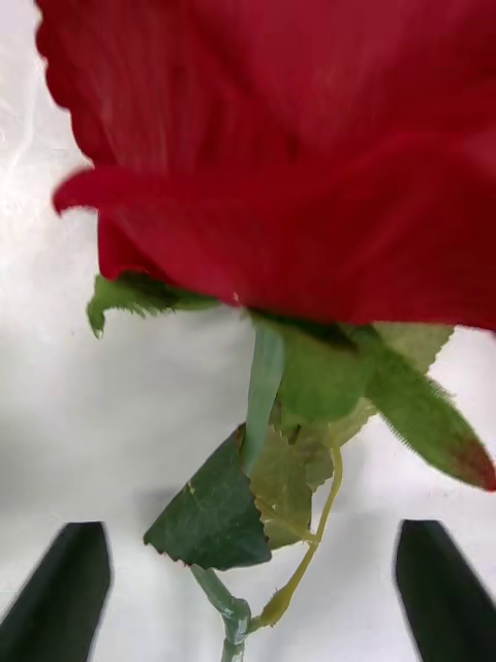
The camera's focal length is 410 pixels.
1. Please tell me the depth of the spot at pixel (392, 470) as seen from the camera.
(a) 0.111 meters
(b) 0.070 meters
(c) 0.277 meters
(d) 0.175 meters
a
2. How far away does the spot at pixel (144, 643) sit from the point where this was shot?
(a) 0.080 meters
(b) 0.129 meters
(c) 0.050 meters
b
3. How far is the spot at pixel (156, 509) from the spot at pixel (144, 643)?
(a) 0.052 meters
(b) 0.024 meters
a
4. What's the z-distance of the spot at pixel (26, 187) from the camera?
(a) 0.031 meters
(b) 0.054 meters
(c) 0.094 meters
(d) 0.018 meters
c
5. Does the spot at pixel (398, 612) lie beyond 0.05 meters of the camera?
(a) No
(b) Yes
b
6. How far from the camera would you say the spot at pixel (280, 570) is?
(a) 0.260 meters
(b) 0.121 meters
b
